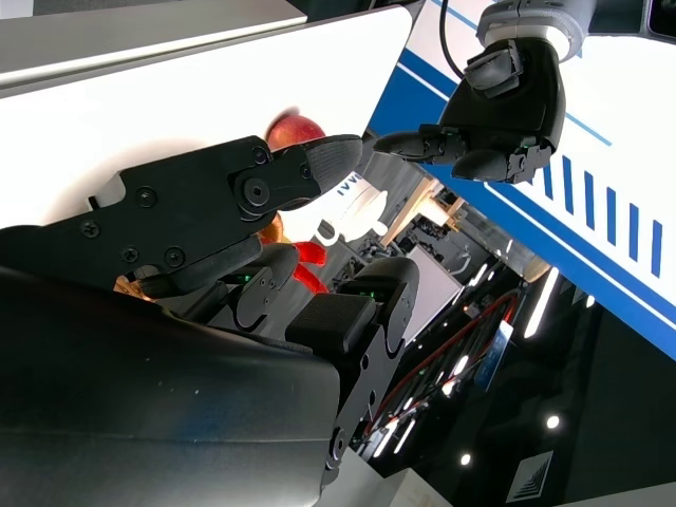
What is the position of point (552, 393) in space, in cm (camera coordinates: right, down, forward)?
(187.7, 121.2, 365.6)

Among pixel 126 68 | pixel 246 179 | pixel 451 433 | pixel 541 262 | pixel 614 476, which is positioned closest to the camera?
pixel 246 179

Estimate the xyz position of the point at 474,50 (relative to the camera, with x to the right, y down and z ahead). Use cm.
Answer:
(34.3, -52.9, 106.0)

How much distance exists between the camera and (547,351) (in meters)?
4.190

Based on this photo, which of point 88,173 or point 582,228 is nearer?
point 88,173

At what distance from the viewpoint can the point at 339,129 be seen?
1.922 feet

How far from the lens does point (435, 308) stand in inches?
69.18

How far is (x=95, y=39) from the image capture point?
9.33 inches

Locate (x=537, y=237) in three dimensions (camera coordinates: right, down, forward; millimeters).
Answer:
(566, -56, 1196)

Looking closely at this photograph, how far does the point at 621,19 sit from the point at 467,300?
17.396ft

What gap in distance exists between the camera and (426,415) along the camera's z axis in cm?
487.3

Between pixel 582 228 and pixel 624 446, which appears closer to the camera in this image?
pixel 582 228

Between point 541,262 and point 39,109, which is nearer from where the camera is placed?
point 39,109

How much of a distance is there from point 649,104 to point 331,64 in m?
0.815

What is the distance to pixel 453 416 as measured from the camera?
4665 millimetres

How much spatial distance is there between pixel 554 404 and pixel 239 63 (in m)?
4.011

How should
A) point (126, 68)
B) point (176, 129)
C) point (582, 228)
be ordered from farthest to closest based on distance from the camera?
point (582, 228), point (176, 129), point (126, 68)

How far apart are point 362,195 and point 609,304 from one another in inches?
39.15

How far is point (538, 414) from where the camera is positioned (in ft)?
11.824

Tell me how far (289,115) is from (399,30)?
8.08 inches

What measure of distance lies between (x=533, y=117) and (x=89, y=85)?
0.951ft

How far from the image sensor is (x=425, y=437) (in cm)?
480.4

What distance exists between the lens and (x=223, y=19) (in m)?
0.302
